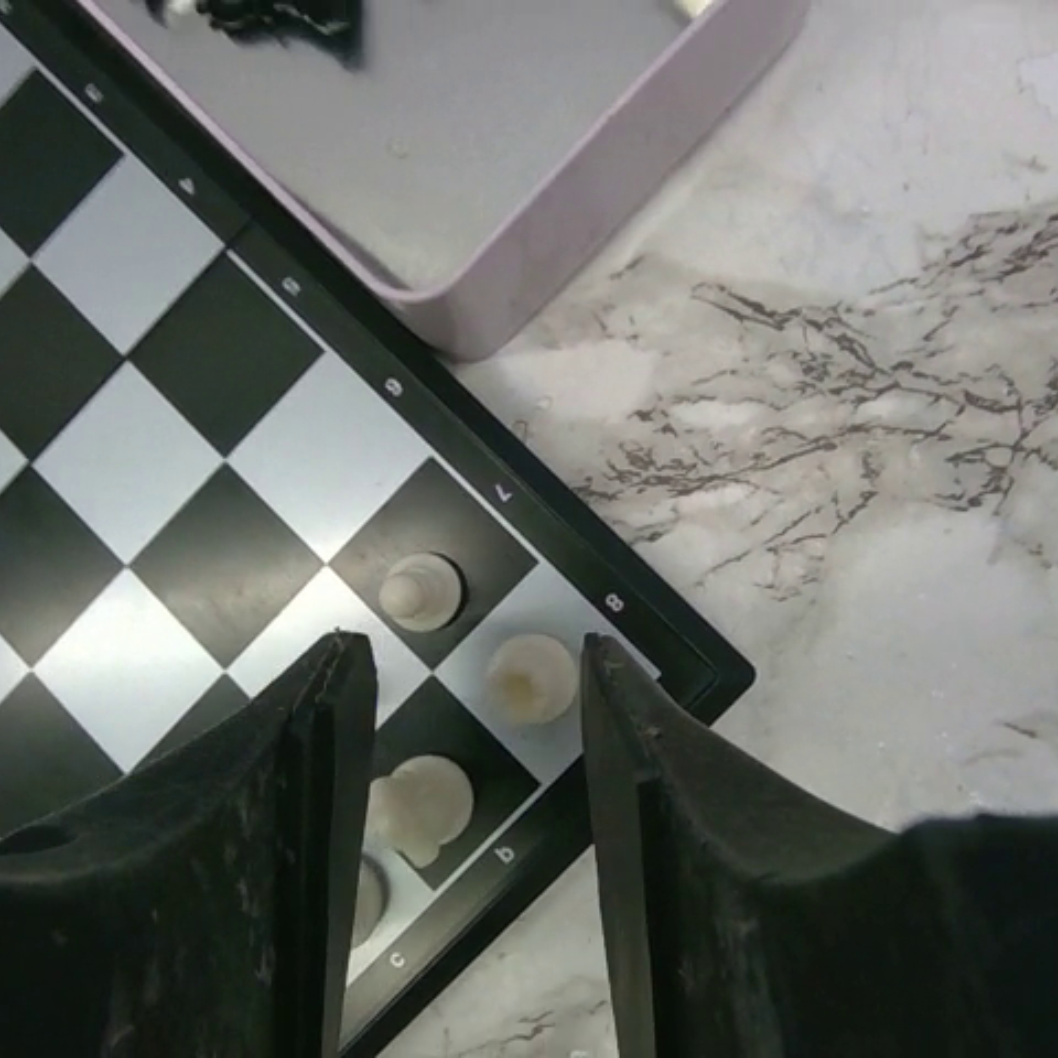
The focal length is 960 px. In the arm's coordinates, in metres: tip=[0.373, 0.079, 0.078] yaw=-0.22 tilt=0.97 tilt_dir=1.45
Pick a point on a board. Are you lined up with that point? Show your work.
Board: at (18, 441)
Spot straight below the gripper: (515, 648)
Gap right in the picture ≈ -0.109 m
Gap up in the picture ≈ 0.046 m
Picture right, in the arm's axes = (cos(yaw), sin(yaw)) = (cos(-0.22), sin(-0.22)) = (0.976, -0.218)
Picture up, in the arm's axes = (-sin(yaw), cos(yaw)) = (0.218, 0.976)
Move = gap right × picture right + gap up × picture up = -0.109 × (0.976, -0.218) + 0.046 × (0.218, 0.976) = (-0.096, 0.069) m
Goal = tip + move = (0.373, 0.079) + (-0.096, 0.069) = (0.277, 0.148) m
Length of the move = √((-0.096)² + 0.069²) = 0.118 m
Lined up (within 0.02 m)? 0.118 ≥ 0.02, so no
